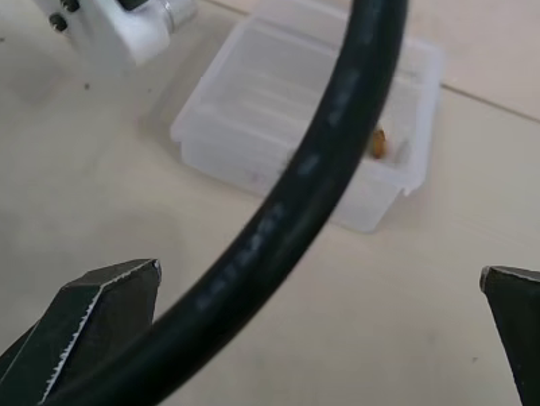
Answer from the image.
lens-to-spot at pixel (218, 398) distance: 18.5 cm
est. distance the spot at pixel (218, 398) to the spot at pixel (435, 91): 21.5 cm
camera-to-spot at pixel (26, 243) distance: 20.9 cm
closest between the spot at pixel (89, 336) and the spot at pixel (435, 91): the spot at pixel (89, 336)
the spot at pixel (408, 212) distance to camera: 25.1 cm
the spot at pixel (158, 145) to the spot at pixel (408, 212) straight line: 12.4 cm
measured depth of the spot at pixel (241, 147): 24.0 cm
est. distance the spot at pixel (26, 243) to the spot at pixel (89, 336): 15.9 cm
